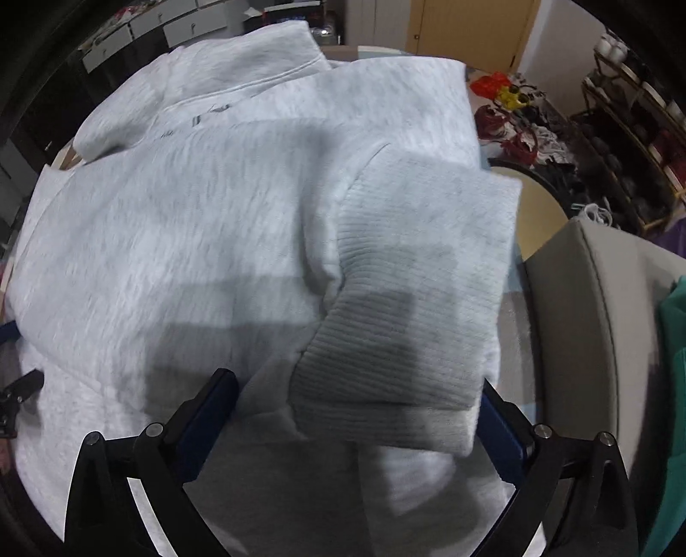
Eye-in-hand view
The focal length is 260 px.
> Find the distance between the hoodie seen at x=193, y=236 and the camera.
0.112 metres
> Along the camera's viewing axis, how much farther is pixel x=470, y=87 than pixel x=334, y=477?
0.888 metres
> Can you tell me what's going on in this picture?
A gripper with dark blue pads is positioned over a light grey garment with ribbed trim on a table, with shoes on a rack and the floor in the background.
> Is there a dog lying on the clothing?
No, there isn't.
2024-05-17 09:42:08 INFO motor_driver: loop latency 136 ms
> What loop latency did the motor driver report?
The motor driver reported a loop latency of 136 ms.
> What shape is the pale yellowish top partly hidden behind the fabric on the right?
Round
